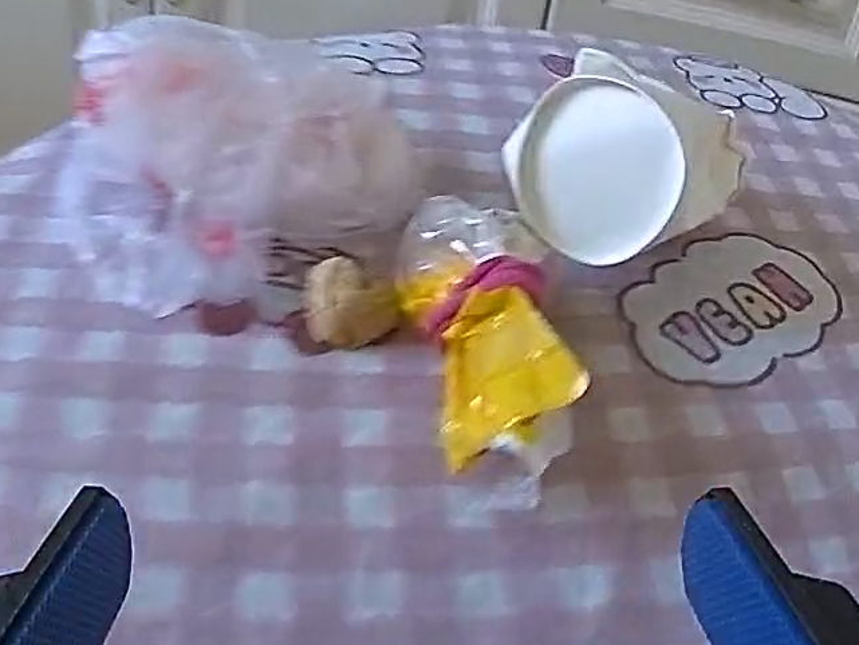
Query: Which side of the white paper cup would you tap to send it away from the middle of the picture, left or right?
Result: left
Query: Rotate the picture 90 degrees anticlockwise: which edge, top or bottom, is the white paper cup now closer to?
Result: top
